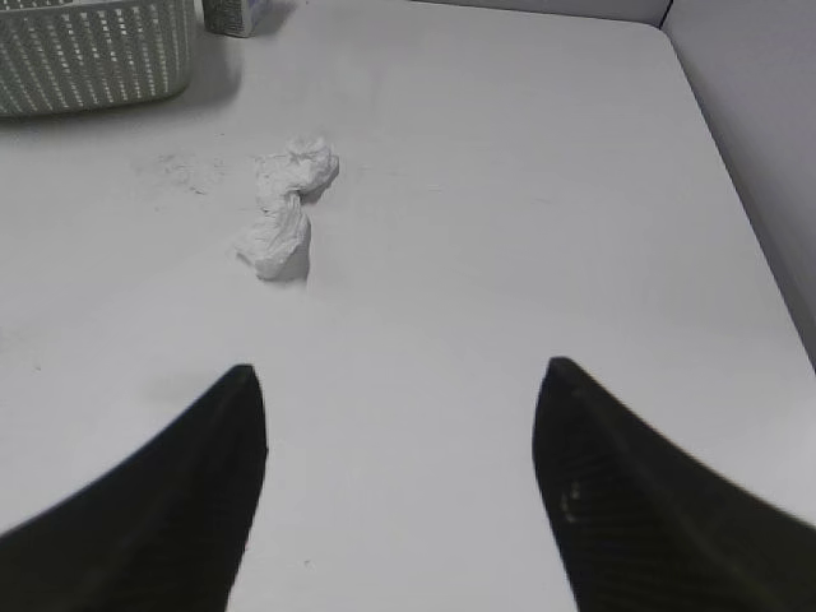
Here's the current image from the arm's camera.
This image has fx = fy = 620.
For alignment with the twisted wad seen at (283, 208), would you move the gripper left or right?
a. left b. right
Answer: a
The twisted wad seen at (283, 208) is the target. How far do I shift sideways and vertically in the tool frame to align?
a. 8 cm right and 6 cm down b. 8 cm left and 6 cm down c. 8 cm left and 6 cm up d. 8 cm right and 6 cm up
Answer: b
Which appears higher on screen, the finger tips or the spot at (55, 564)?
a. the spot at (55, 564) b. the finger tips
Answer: b
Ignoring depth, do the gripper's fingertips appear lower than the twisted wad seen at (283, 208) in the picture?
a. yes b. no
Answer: a
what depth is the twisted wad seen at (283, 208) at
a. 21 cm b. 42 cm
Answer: b
